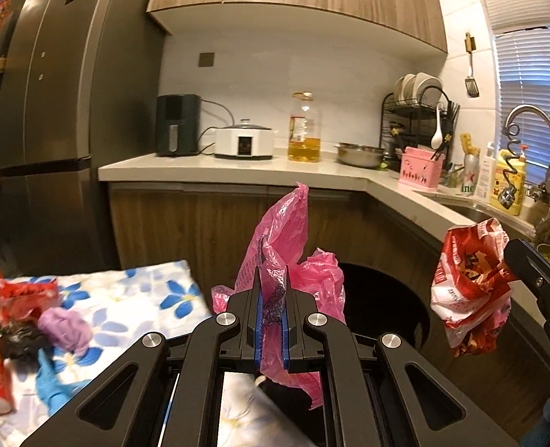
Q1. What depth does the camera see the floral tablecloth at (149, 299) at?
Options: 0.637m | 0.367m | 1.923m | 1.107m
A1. 0.367m

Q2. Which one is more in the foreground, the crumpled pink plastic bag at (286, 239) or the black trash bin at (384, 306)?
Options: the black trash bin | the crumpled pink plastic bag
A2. the crumpled pink plastic bag

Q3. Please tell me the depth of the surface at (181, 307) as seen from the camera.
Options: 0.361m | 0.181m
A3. 0.361m

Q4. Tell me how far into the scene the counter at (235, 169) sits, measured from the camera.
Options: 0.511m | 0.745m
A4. 0.745m

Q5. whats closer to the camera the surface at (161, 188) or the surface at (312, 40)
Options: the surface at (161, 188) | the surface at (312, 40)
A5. the surface at (161, 188)

